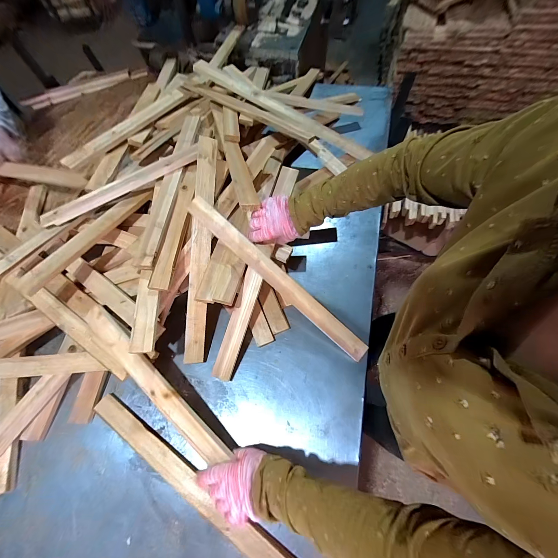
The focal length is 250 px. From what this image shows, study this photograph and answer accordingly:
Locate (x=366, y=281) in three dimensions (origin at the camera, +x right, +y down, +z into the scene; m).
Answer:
(0.215, 0.006, 0.627)

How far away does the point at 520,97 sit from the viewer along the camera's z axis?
1433mm

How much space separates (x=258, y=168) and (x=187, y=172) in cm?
18.2

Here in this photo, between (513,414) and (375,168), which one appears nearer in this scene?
(513,414)

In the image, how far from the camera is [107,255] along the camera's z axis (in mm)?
612

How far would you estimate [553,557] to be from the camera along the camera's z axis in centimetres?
14.2

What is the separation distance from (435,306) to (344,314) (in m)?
0.347

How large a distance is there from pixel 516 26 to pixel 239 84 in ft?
4.714

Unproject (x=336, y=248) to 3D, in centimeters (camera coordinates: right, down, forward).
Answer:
(15.5, -8.2, 68.5)

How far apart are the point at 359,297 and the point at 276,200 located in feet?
0.973

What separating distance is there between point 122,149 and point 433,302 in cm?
82.3

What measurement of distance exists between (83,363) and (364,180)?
25.26 inches

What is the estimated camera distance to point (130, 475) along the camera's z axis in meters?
0.484

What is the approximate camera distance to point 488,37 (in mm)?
1231

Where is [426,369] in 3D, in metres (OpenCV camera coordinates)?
(0.139, 0.084, 0.238)

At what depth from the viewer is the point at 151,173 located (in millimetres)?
615

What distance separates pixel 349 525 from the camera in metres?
0.301

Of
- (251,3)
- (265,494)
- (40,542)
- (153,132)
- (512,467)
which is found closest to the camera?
(512,467)

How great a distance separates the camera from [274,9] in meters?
1.111

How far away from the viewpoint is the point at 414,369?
0.254 m

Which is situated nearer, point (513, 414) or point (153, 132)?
point (513, 414)

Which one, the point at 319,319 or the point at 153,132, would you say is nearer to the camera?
the point at 319,319

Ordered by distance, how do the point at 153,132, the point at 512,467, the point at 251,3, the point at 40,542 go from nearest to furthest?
1. the point at 512,467
2. the point at 40,542
3. the point at 153,132
4. the point at 251,3
